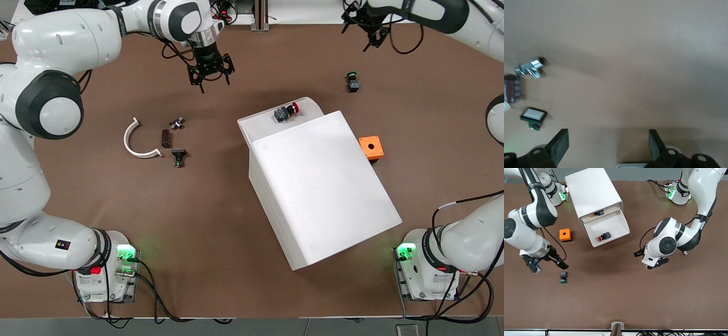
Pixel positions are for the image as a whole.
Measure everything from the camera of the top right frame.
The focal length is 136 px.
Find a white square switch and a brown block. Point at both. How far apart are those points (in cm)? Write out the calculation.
White square switch: pixel (533, 115), depth ≈ 32.7 cm
Brown block: pixel (512, 88), depth ≈ 29.3 cm
Gap across the image ≈ 7.2 cm
Depth gap = 32.7 - 29.3 = 3.4 cm
Distance = √(gap across the image² + depth gap²) = √(7.2² + 3.4²) = 8.0 cm
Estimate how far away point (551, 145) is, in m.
0.117
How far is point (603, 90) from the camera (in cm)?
31.7
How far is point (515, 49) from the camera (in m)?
0.278
